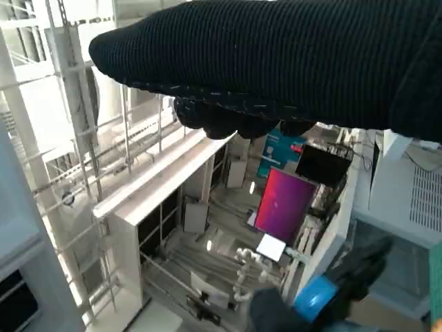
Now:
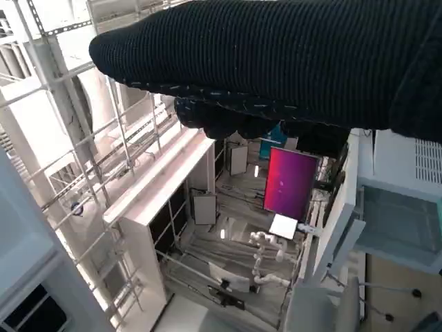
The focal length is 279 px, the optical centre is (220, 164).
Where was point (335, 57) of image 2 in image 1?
on the gripper
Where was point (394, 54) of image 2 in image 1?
on the gripper
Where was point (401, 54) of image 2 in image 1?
on the gripper
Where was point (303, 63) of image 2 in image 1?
on the gripper
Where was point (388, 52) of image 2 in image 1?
on the gripper
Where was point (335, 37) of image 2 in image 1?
on the gripper
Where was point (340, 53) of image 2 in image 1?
on the gripper
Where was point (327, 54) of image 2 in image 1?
on the gripper
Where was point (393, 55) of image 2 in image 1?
on the gripper
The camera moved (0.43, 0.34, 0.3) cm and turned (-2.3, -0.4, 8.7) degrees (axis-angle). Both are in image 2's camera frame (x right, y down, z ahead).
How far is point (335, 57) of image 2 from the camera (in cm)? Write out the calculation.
Match in image 1: it moves with the camera, so can't triangulate
Depth ≈ 5.7 cm
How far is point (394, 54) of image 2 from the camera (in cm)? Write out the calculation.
Match in image 1: it moves with the camera, so can't triangulate
Depth ≈ 5.2 cm
